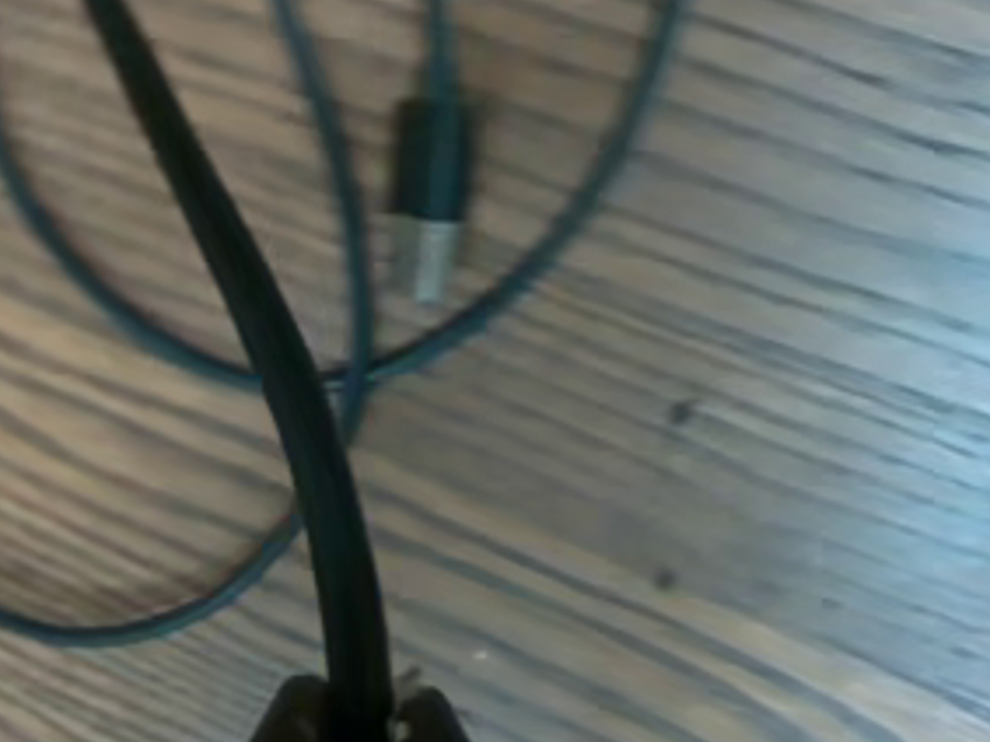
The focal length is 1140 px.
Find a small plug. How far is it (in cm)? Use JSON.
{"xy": [432, 159], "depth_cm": 18.0}
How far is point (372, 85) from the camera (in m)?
0.186
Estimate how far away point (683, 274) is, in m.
0.173
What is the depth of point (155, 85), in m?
0.193
